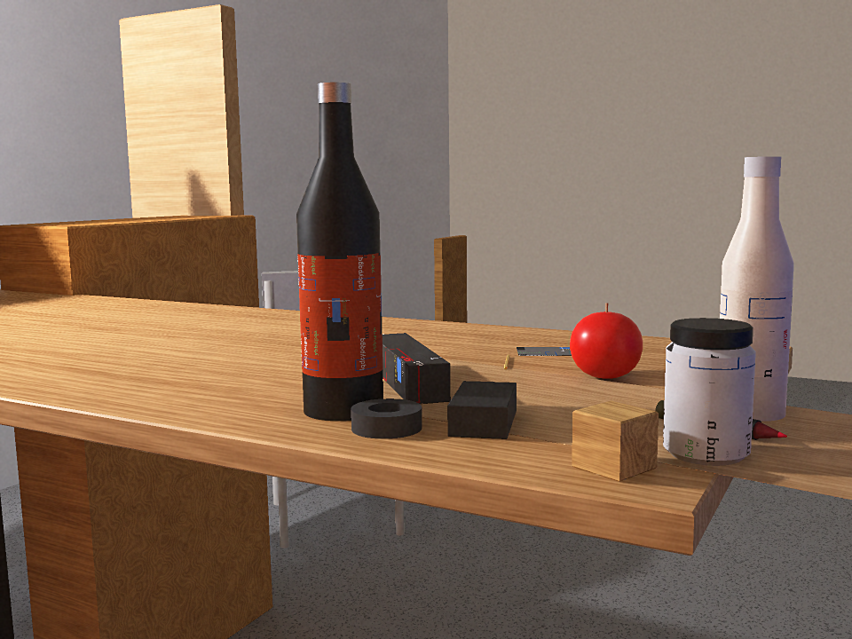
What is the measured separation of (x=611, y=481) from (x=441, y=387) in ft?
0.837

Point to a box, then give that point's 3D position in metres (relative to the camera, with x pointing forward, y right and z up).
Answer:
(414, 370), at (0.820, -0.011, -0.049)

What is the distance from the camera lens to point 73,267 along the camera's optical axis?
1696 mm

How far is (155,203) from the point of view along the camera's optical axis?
2280mm

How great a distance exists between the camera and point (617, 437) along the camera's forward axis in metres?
0.604

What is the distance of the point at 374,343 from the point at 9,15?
10.077ft

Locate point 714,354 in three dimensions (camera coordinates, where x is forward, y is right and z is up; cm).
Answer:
(62.2, 21.1, -2.6)

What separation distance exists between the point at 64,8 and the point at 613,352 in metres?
3.236

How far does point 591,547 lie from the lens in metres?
2.707

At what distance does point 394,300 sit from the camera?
553.7cm

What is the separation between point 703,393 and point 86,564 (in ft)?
5.130

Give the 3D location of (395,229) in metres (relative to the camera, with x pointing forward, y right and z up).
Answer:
(5.486, -0.197, 0.581)

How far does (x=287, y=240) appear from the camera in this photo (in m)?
4.604

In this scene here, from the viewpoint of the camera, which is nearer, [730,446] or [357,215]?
[730,446]

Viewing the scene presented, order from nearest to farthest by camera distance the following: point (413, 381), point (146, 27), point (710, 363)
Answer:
point (710, 363) < point (413, 381) < point (146, 27)

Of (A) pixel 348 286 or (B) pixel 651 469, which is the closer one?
(B) pixel 651 469

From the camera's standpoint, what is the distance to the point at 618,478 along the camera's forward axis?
0.607 m

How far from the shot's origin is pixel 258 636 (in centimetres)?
219.7
